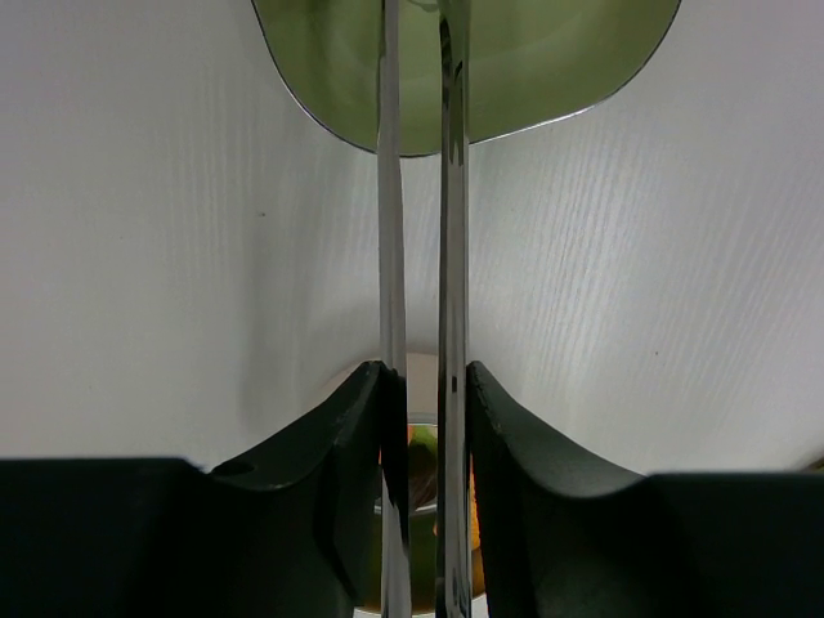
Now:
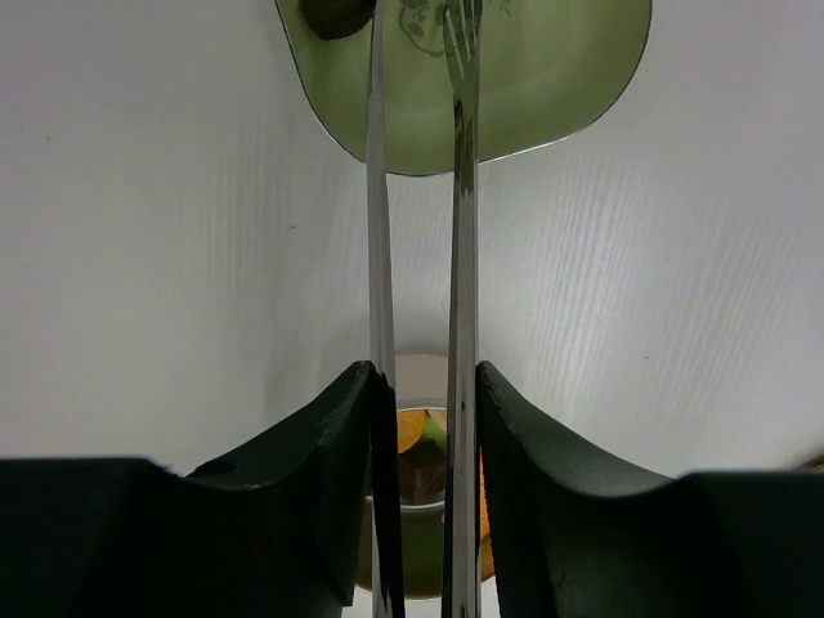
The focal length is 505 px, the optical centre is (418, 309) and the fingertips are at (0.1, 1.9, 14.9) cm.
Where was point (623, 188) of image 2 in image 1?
[638, 169]
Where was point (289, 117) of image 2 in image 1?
[252, 93]
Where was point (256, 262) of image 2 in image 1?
[223, 254]
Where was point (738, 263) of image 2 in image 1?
[762, 251]
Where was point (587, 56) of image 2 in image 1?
[604, 13]
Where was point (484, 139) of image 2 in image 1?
[479, 111]
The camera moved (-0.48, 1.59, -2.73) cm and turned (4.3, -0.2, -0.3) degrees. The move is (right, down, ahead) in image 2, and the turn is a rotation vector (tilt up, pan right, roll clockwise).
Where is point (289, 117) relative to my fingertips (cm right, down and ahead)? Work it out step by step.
In image 1: (252, 93)
Lens distortion: small
Corrected for the turn = (252, 93) rotated by (-4.3, 0.2, 0.3) degrees = (260, 136)
Disparity in x = 260 - 289 = -29 px
Pixels from centre = 260 - 418 = -158 px
Depth = (focal length * move right - pixels from centre * move ahead) / disparity = (505 * (-0.48) - (-158) * (-2.73)) / (-29) = (-242.4 - 431.34) / (-29) = -673.74 / (-29) = 23.2 cm
Right of the camera = (x - centre x) * depth / focal length = (289 - 418) * 23.2 / 505 = -5.9 cm
Down from the camera = (y - centre y) * depth / focal length = (117 - 309) * 23.2 / 505 = -8.8 cm
From the fingertips = (right, down, depth) - fingertips = (-5.9, -8.8, 23.2) - (0.1, 1.9, 14.9) = (-6.0, -10.7, 8.3) cm
If I closed now, would that point be between the fingertips? no
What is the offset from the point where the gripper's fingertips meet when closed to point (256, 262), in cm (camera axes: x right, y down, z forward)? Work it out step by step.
In image 1: (223, 254)
Lens distortion: small
Corrected for the turn = (223, 254) rotated by (-4.3, 0.2, 0.3) degrees = (226, 291)
Disparity in x = 226 - 256 = -30 px
Pixels from centre = 226 - 418 = -192 px
Depth = (focal length * move right - pixels from centre * move ahead) / disparity = (505 * (-0.48) - (-192) * (-2.73)) / (-30) = (-242.4 - 524.16) / (-30) = -766.56 / (-30) = 25.6 cm
Right of the camera = (x - centre x) * depth / focal length = (256 - 418) * 25.6 / 505 = -8.2 cm
Down from the camera = (y - centre y) * depth / focal length = (262 - 309) * 25.6 / 505 = -2.4 cm
From the fingertips = (right, down, depth) - fingertips = (-8.2, -2.4, 25.6) - (0.1, 1.9, 14.9) = (-8.3, -4.3, 10.7) cm
If I closed now, would that point be between the fingertips? no
